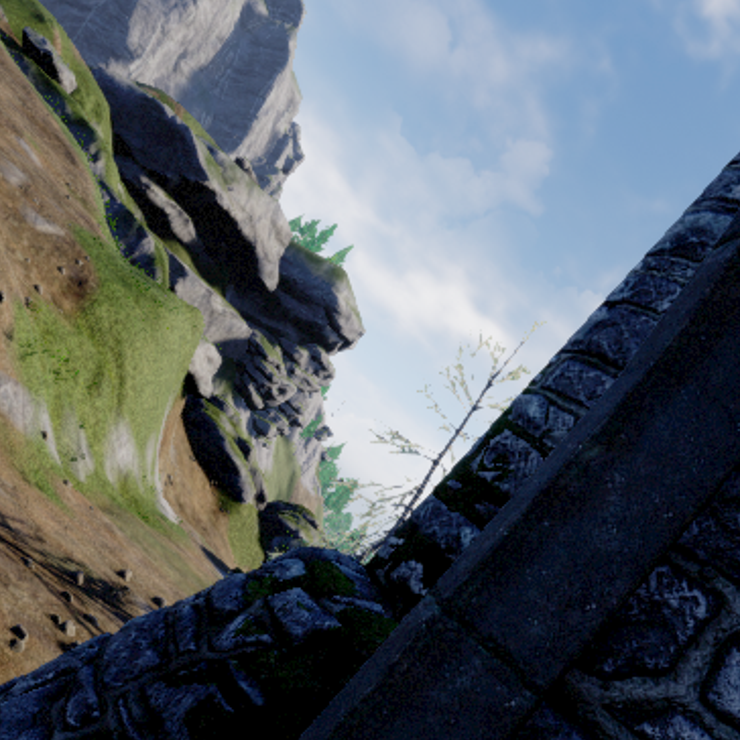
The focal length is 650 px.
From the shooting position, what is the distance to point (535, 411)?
5.40 meters

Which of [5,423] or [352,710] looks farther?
[5,423]

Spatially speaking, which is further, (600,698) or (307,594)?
(307,594)

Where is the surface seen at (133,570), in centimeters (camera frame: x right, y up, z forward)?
(-490, -425, 1352)

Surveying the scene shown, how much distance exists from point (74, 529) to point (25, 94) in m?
31.3

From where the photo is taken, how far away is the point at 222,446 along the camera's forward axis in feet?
136

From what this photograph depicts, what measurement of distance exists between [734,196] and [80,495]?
15130 mm

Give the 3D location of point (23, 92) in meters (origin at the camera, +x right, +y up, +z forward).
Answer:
(-17.41, 13.72, 36.56)

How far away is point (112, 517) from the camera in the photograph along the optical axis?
17138 millimetres

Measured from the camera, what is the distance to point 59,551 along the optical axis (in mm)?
10828

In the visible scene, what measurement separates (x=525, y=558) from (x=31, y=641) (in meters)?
7.20

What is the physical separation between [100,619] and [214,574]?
13.0 m

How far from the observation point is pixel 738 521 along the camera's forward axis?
1.71 meters

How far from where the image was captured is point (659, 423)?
1.76 meters

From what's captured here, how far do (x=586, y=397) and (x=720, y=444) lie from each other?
3.57m

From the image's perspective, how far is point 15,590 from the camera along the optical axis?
8002 millimetres

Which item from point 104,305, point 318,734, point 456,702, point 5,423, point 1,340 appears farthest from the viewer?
point 104,305

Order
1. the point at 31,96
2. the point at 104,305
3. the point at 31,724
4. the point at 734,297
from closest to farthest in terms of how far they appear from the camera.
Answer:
the point at 734,297 < the point at 31,724 < the point at 104,305 < the point at 31,96

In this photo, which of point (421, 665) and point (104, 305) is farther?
point (104, 305)

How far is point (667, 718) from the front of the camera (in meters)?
1.49

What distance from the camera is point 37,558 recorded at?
31.9 feet

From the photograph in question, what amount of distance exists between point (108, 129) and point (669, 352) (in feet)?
227

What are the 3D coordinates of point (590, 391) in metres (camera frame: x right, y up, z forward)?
(1.83, -0.20, 5.26)
